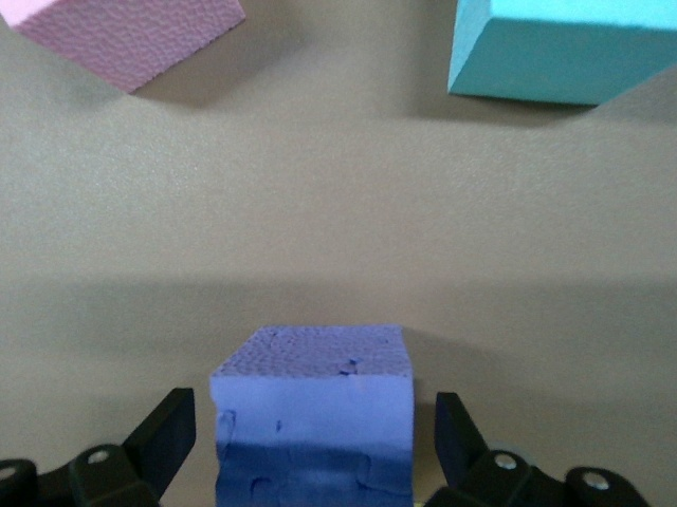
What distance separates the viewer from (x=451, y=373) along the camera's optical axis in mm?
172

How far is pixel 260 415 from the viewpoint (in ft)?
0.380

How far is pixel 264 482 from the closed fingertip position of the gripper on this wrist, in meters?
0.048

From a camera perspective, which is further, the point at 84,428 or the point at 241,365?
the point at 84,428

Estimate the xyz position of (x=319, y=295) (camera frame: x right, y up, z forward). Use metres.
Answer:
(-0.009, -0.016, 0.173)

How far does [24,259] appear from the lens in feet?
0.593

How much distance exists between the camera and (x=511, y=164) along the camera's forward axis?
164 millimetres

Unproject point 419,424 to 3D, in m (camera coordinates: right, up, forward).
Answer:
(0.033, -0.071, 0.174)

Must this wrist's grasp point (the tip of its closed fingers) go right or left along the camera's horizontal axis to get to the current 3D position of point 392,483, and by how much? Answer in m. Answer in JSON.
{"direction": "right", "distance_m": 0.025}

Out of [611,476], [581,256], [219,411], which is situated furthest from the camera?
[581,256]

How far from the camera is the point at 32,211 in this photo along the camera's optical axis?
17.9cm

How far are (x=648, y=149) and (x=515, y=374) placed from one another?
0.342ft

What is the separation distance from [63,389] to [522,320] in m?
0.203

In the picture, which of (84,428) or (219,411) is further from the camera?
(84,428)

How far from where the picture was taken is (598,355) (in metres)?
0.167

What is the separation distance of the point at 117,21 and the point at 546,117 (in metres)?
0.158

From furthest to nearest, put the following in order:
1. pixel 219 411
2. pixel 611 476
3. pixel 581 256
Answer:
pixel 581 256 > pixel 219 411 > pixel 611 476

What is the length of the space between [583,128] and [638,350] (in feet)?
0.305

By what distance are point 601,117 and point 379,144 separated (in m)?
0.088

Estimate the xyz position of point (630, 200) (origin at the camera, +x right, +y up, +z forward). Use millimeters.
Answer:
(115, 23, 162)

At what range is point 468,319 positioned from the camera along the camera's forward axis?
170mm

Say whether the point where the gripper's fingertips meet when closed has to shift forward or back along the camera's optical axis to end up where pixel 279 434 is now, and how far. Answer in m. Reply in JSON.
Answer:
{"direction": "back", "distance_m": 0.048}

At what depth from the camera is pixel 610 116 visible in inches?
6.33

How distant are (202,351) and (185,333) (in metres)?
0.011

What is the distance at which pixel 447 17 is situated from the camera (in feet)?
0.532

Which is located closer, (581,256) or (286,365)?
(286,365)

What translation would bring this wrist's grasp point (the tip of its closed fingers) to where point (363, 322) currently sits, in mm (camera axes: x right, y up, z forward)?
(19, 35, 9)
